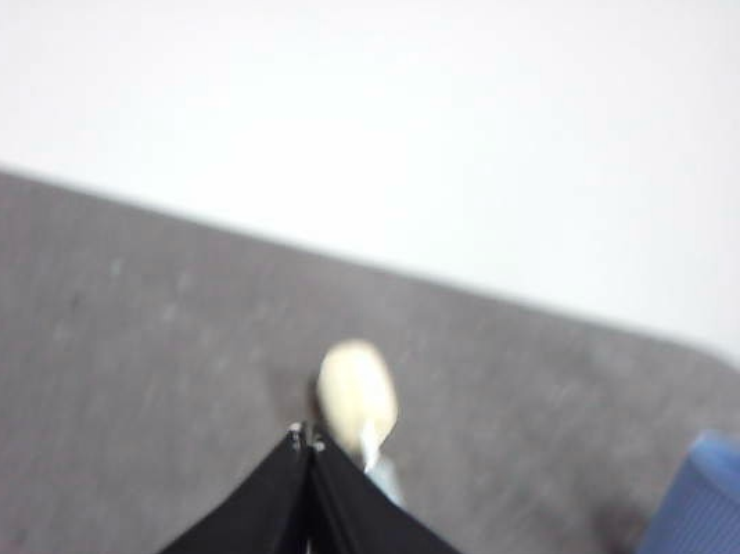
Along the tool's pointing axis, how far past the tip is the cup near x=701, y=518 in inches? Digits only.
8.3
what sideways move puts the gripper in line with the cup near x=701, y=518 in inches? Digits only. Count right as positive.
9.7
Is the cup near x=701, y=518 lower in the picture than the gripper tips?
yes
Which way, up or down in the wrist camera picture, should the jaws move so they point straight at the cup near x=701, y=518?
down
